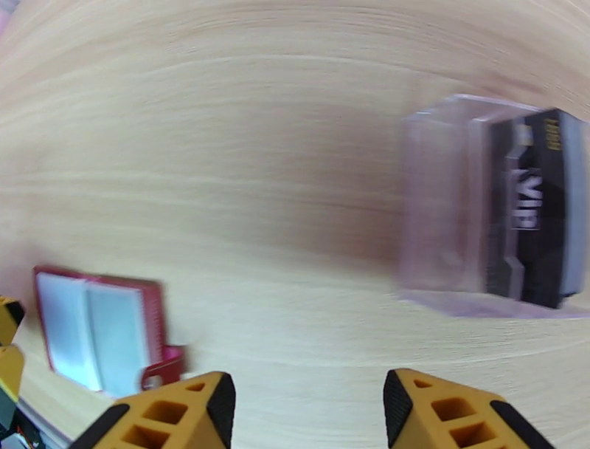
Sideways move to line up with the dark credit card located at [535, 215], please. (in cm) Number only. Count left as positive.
-10.4
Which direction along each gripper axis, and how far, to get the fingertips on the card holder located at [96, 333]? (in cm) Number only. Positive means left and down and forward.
[16.0, 6.7, 7.0]
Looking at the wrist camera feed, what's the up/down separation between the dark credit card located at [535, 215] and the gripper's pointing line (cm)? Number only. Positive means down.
-4.0
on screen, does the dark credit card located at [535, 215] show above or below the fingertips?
above
